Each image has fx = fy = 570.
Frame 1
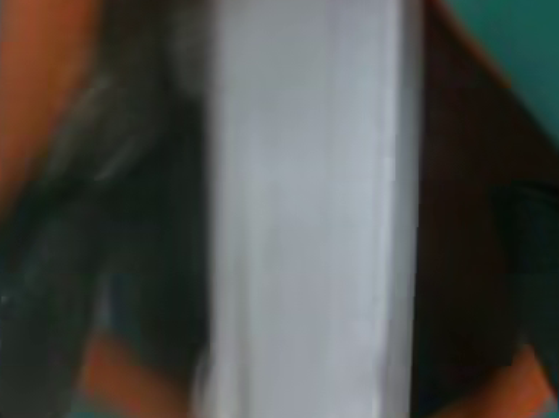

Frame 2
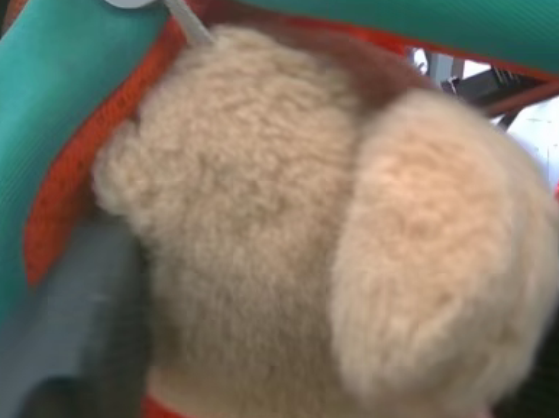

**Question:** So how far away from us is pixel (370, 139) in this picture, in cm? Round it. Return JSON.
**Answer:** {"value_cm": 7}

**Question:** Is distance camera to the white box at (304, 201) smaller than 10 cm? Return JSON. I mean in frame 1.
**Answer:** {"value": true}

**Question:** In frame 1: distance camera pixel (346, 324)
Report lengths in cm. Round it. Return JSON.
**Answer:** {"value_cm": 9}

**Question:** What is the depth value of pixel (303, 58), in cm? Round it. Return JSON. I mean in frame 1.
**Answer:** {"value_cm": 8}

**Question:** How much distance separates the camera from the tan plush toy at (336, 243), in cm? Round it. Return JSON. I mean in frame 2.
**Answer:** {"value_cm": 7}

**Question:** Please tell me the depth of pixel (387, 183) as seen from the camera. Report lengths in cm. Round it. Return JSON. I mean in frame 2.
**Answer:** {"value_cm": 7}

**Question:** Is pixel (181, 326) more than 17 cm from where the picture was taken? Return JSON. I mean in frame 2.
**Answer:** {"value": false}

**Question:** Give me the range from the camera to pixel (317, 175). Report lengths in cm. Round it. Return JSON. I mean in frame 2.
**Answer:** {"value_cm": 7}

